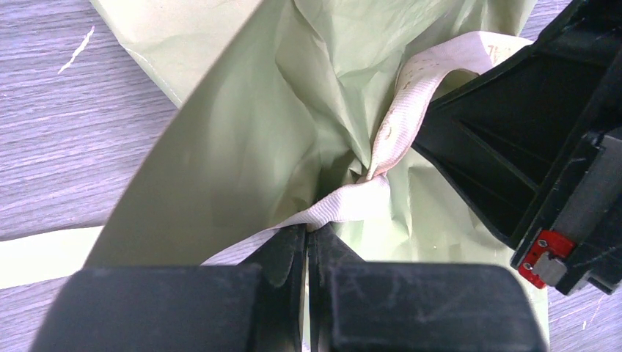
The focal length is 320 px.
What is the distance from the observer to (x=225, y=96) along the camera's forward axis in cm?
14.2

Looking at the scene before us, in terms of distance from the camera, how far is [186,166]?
0.15 meters

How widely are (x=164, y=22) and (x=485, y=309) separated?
16.2 centimetres

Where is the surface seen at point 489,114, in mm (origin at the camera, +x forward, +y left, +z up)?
(114, -65, 23)

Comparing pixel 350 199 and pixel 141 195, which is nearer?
pixel 350 199

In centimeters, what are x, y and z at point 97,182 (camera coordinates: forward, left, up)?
(15.3, 10.4, -0.2)

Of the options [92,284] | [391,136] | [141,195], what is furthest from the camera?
[141,195]

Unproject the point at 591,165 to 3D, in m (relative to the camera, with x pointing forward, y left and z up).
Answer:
(0.074, -0.067, 0.003)

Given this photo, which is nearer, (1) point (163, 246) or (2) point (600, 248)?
(2) point (600, 248)

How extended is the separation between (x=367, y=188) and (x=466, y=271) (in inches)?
2.92

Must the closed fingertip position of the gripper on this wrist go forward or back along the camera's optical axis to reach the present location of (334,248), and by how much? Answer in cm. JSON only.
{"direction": "back", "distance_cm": 5.5}

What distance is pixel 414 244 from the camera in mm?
173

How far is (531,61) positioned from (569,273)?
6.2 centimetres

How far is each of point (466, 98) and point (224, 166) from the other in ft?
0.34

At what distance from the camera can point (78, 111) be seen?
14.5cm

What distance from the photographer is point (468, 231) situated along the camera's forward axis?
0.598 ft

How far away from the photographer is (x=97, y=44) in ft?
0.47

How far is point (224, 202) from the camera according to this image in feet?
0.47

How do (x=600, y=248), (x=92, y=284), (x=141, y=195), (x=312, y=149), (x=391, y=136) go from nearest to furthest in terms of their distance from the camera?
(x=92, y=284) < (x=600, y=248) < (x=391, y=136) < (x=312, y=149) < (x=141, y=195)

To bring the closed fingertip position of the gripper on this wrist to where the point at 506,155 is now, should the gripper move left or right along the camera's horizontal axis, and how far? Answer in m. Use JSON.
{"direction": "right", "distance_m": 0.070}

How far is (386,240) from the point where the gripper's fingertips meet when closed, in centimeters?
5.0

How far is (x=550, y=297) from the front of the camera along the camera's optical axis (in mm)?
261

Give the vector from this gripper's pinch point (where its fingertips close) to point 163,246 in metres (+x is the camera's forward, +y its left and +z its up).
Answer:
(0.004, 0.069, -0.015)

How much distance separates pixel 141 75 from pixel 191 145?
1.63 inches

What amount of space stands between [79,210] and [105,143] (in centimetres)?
3.6

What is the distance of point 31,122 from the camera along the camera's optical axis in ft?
0.46
